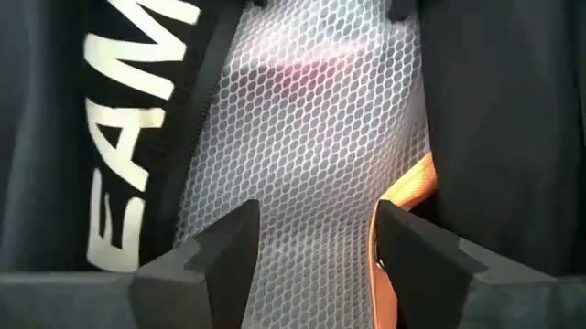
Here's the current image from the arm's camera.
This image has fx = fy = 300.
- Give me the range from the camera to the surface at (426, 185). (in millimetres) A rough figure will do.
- about 114mm
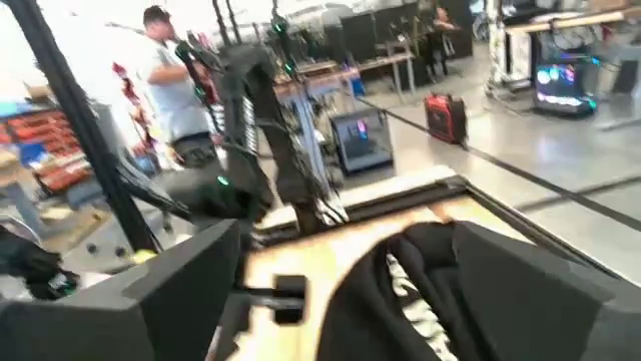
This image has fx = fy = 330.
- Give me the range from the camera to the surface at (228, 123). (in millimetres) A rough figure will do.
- about 473mm
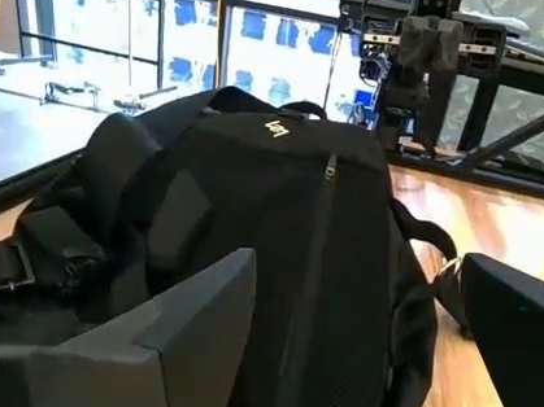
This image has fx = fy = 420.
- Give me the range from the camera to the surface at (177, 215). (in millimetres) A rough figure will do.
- about 287mm
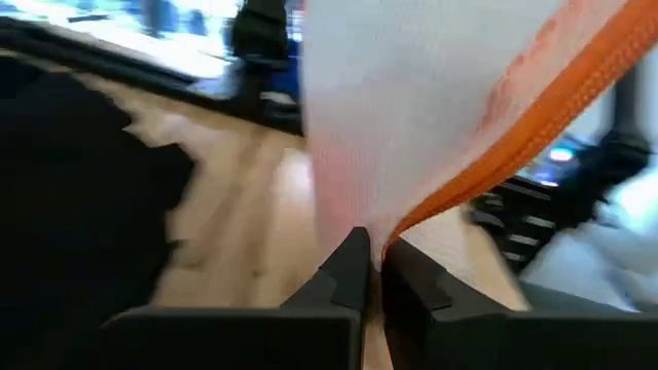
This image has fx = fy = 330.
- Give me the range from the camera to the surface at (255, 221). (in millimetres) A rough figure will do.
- about 345mm
